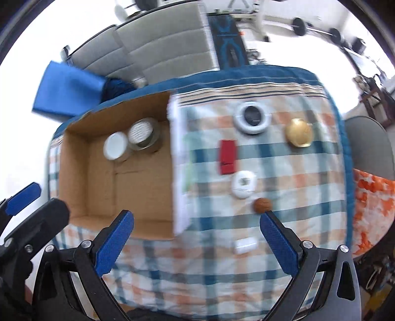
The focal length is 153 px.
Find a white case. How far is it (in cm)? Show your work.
Pixel: (243, 185)
Edges: (244, 170), (244, 198)
Size in the image = 198 - 170 = 28 px
Actual size ~ 5.5 cm
Distance from the camera = focal length * actual size / size in the image = 153 * 5.5 / 28 = 30.1 cm
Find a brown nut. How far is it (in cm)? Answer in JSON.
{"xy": [262, 205], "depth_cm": 26.9}
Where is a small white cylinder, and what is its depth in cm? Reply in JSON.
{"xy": [244, 245], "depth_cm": 26.1}
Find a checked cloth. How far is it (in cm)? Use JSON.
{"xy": [308, 197], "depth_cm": 25.7}
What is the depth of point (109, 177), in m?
0.352
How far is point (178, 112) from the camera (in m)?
0.249
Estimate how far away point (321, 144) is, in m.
0.254
